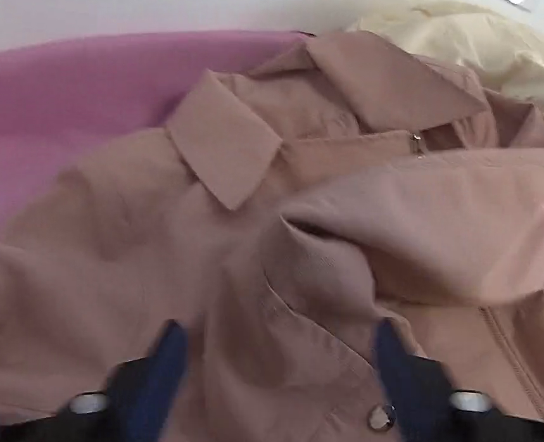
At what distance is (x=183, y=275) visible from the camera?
0.719 ft

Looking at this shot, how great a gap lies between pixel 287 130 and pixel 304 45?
0.089 meters

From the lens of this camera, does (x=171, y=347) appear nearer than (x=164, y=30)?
Yes

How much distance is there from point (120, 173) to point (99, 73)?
15.5cm

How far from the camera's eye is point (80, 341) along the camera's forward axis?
169 millimetres

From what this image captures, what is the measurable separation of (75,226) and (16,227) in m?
0.048

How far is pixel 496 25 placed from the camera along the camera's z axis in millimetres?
389

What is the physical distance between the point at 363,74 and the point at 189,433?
0.990 ft

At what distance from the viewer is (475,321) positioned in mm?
237

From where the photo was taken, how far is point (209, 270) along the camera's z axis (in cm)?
22.6

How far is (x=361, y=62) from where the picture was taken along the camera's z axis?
31.9 cm

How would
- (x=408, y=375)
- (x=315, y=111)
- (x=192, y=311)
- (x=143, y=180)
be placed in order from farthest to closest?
(x=315, y=111)
(x=143, y=180)
(x=192, y=311)
(x=408, y=375)

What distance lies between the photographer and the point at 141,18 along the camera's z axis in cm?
33.0

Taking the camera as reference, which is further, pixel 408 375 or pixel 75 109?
pixel 75 109

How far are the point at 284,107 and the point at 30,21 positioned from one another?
258 mm

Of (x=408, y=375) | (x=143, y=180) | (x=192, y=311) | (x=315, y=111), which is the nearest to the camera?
(x=408, y=375)

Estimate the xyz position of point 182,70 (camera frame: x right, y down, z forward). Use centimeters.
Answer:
(-9.1, -15.3, 36.8)

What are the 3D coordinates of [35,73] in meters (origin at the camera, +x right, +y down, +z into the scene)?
(-0.226, -0.142, 0.305)

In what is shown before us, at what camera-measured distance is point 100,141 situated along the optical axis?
14.26 inches

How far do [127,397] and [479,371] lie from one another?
0.722 feet

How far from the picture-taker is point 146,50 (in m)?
0.343

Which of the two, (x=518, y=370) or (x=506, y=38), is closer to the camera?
(x=518, y=370)

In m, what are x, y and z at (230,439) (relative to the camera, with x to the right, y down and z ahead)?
(-0.019, 0.100, 0.158)
